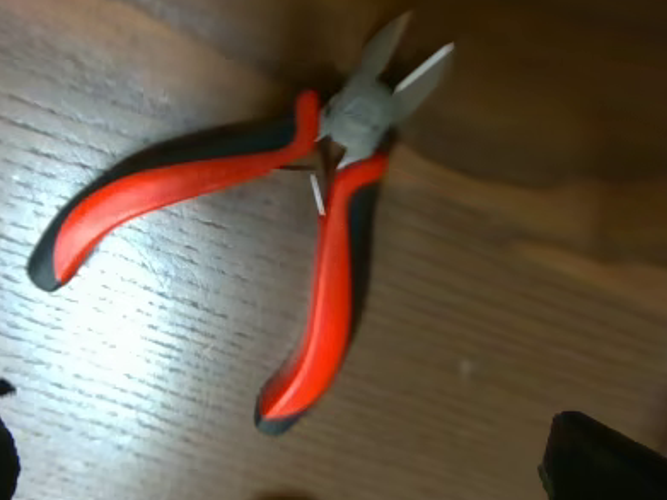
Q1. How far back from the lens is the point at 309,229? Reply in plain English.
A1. 0.141 m.

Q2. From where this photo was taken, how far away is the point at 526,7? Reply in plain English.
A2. Its depth is about 0.123 m.

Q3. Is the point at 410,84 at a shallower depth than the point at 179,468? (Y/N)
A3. Y

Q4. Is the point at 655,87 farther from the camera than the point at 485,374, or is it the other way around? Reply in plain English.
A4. My answer is the point at 485,374.

